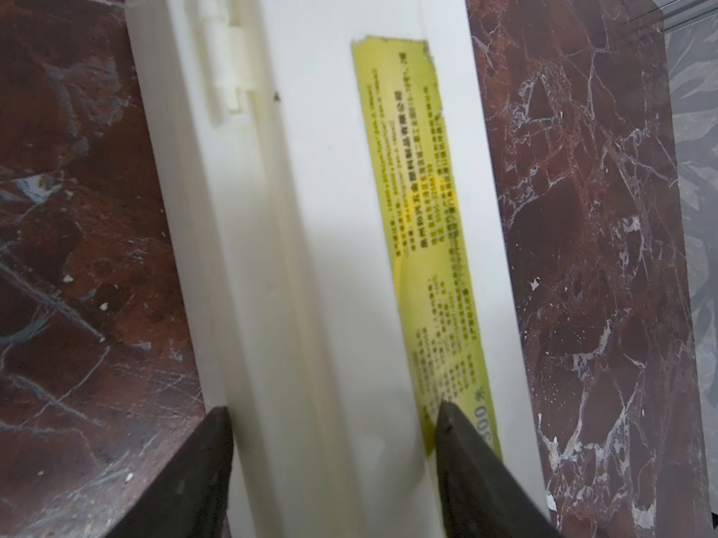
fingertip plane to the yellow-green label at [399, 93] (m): 0.039
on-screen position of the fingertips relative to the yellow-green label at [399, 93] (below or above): below
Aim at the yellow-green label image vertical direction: up
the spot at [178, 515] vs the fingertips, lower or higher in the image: lower
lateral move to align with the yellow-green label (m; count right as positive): +0.018
